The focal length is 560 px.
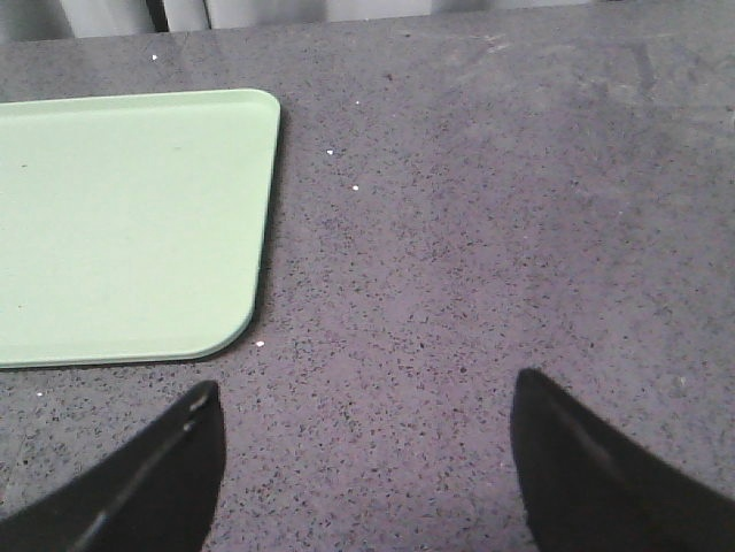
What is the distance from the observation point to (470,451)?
28.3cm

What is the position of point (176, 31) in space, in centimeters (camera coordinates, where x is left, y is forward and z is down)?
(19.6, 59.6, -24.1)

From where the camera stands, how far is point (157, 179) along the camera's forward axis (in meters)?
0.430

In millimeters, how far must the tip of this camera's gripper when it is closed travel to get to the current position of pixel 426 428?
186

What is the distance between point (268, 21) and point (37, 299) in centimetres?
38.1

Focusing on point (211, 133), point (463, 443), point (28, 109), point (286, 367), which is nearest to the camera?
point (463, 443)

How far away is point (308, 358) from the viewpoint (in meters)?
0.324

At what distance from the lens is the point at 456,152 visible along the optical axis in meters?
0.436

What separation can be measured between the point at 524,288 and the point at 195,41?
42.4cm

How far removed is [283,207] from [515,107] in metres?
0.212

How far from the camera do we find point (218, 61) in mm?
547

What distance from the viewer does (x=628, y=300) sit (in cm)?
33.6

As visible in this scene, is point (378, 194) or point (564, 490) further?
point (378, 194)

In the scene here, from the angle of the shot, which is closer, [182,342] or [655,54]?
[182,342]

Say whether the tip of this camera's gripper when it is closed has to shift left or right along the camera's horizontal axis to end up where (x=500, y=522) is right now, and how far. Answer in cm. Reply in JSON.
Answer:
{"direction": "right", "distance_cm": 5.9}

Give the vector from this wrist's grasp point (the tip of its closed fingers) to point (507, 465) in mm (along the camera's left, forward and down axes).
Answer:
(-67, 161, 67)

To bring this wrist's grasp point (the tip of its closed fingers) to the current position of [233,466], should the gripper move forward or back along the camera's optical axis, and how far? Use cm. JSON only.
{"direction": "forward", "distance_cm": 16.9}

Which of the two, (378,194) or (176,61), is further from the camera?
(176,61)

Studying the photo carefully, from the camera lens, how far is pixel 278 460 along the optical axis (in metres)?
0.286

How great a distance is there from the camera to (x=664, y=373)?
30.4 centimetres

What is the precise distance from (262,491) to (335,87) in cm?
35.2

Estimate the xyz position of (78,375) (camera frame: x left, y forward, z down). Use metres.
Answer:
(0.163, 0.325, 0.064)

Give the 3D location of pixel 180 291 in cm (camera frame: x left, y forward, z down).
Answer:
(11.6, 35.8, 1.8)

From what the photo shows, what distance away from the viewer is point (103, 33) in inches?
23.83

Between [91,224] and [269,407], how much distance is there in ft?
0.658

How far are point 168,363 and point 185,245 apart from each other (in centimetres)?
9.1

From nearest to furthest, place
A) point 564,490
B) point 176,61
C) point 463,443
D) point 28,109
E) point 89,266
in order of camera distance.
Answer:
point 564,490, point 463,443, point 89,266, point 28,109, point 176,61
